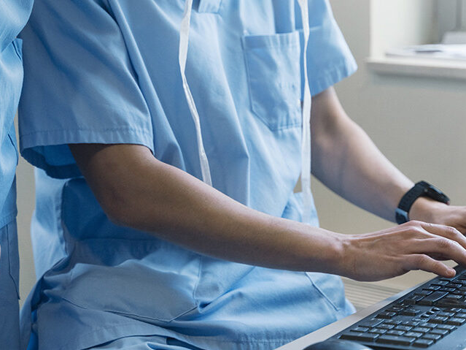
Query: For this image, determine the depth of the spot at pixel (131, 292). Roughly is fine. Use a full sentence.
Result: The spot at pixel (131, 292) has a depth from the camera of 1.4 metres.
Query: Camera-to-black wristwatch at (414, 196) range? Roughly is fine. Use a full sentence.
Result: The range from the camera to the black wristwatch at (414, 196) is 1.6 metres.
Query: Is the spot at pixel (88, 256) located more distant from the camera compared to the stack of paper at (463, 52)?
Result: No.
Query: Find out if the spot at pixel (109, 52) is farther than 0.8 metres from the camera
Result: Yes.
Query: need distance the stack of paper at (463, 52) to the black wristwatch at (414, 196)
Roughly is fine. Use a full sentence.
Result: Between the stack of paper at (463, 52) and the black wristwatch at (414, 196), the distance is 0.8 metres.
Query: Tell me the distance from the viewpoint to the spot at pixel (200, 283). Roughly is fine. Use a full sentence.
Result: The camera is separated from the spot at pixel (200, 283) by 1.5 metres.
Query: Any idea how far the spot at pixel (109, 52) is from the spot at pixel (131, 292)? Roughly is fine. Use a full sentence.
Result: The distance from the spot at pixel (109, 52) to the spot at pixel (131, 292) is 0.3 metres.
